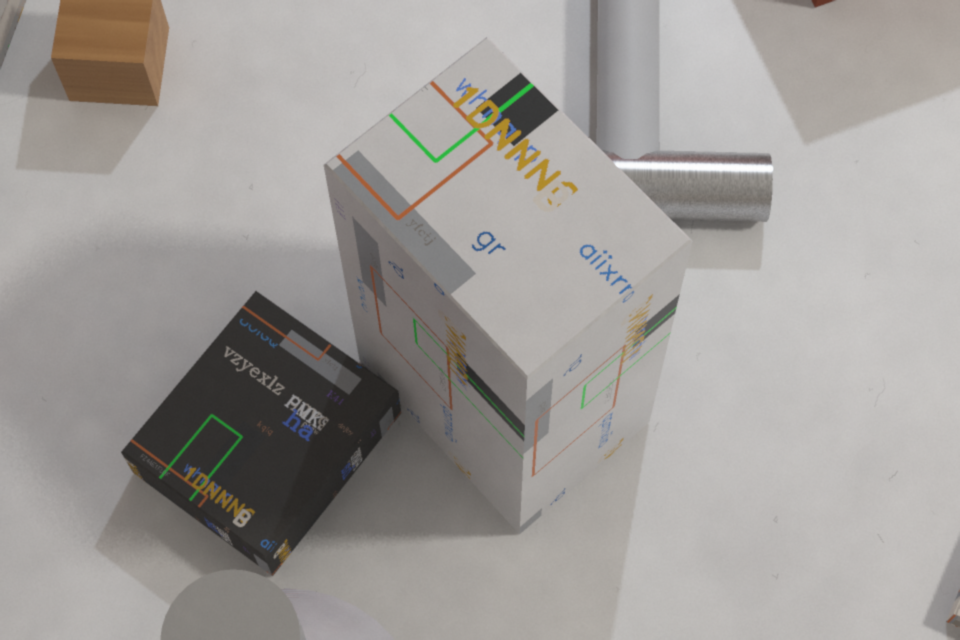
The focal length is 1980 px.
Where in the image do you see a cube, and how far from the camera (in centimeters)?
(111, 50), 77.6 centimeters

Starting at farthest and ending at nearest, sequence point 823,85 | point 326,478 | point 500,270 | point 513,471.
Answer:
1. point 823,85
2. point 326,478
3. point 513,471
4. point 500,270

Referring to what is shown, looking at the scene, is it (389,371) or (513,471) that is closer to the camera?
(513,471)

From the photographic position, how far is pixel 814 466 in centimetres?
75.1

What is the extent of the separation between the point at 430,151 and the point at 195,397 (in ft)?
0.578

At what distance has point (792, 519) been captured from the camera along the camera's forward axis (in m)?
0.744

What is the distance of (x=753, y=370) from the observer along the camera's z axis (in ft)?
2.510

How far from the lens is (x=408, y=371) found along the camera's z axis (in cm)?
70.7

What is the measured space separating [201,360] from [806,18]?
28.9cm

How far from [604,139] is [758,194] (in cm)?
6.4

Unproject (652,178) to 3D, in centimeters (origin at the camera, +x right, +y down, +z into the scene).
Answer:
(6.7, -5.5, 76.6)

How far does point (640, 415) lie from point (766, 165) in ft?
0.370

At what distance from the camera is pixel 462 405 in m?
0.672

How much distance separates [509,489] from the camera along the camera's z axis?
27.63 inches

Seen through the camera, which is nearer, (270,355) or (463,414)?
(463,414)

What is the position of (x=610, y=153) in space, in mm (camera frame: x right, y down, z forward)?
(51, -65, 772)

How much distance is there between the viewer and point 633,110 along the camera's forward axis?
77.7cm

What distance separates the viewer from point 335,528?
74.4 centimetres
